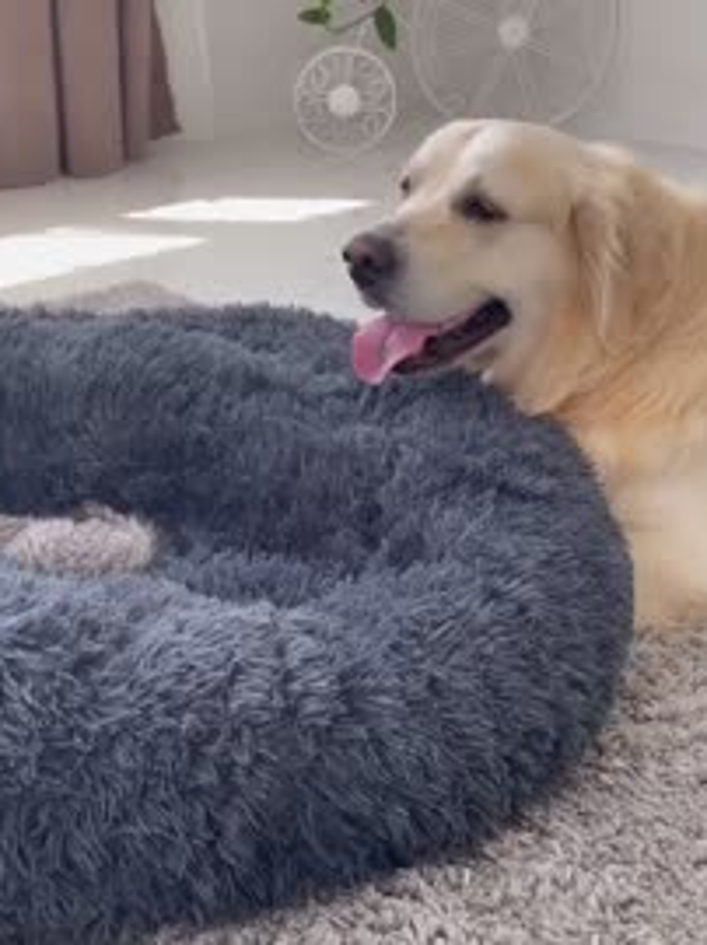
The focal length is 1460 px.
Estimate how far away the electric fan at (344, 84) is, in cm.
372.7
